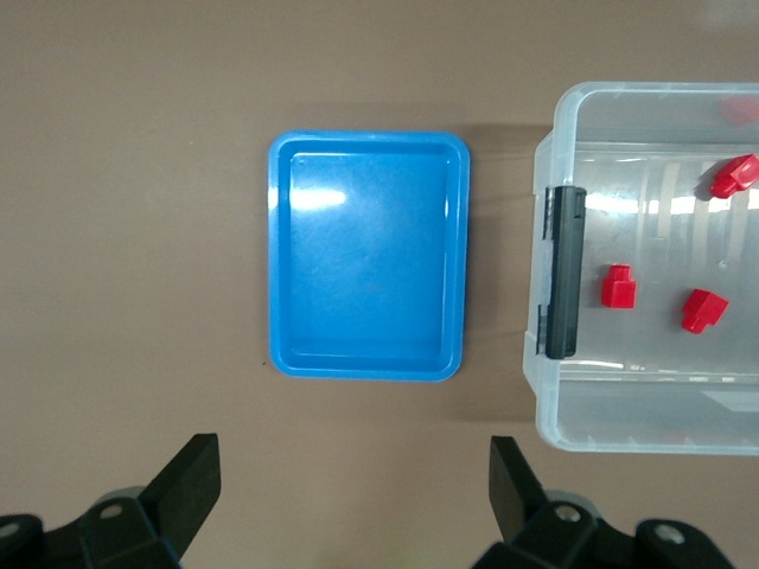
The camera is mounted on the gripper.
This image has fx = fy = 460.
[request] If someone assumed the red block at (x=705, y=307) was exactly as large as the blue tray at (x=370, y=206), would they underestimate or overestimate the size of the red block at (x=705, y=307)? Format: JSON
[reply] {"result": "overestimate"}
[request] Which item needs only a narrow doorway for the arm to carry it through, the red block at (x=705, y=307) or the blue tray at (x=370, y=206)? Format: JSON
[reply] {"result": "the red block"}
